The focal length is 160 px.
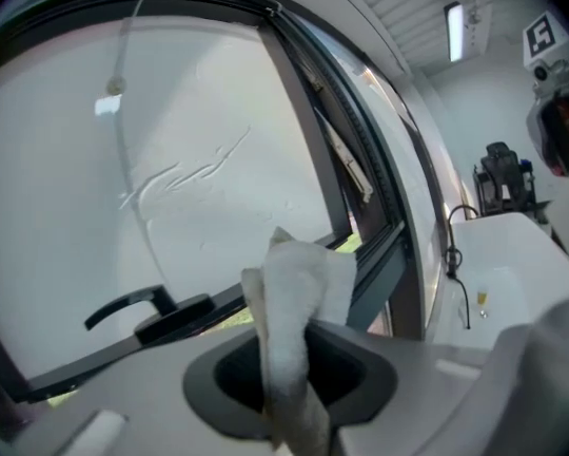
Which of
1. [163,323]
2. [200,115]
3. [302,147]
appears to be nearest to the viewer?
[163,323]

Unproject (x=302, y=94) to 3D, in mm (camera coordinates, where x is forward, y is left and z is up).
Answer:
(328, -47, 324)

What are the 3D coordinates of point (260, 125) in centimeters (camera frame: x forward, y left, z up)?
(29.7, 4.6, 21.2)

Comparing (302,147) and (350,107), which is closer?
(350,107)

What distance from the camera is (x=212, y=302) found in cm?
17.0

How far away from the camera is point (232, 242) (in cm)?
23.6

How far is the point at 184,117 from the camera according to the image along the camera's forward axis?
20.9cm

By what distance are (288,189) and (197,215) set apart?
0.588 feet

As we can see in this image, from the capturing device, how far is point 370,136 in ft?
0.919

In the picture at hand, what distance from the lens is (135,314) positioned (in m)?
0.125

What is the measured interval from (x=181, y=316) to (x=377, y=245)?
0.283m

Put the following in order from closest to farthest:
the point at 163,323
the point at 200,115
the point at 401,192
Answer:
the point at 163,323
the point at 200,115
the point at 401,192

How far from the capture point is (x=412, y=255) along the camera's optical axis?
297 mm

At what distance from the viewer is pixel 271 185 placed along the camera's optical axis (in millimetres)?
294

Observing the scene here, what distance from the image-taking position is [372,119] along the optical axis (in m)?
0.295

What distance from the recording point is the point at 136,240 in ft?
0.516

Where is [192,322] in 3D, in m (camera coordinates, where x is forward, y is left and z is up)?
(0.144, 0.103, -0.105)

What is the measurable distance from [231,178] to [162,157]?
11.0 centimetres

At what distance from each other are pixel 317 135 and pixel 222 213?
280 mm

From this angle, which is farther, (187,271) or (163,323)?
(187,271)

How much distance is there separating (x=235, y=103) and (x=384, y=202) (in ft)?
1.149

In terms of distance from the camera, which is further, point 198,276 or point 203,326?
point 198,276

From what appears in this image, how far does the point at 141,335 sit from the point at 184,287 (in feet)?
0.270
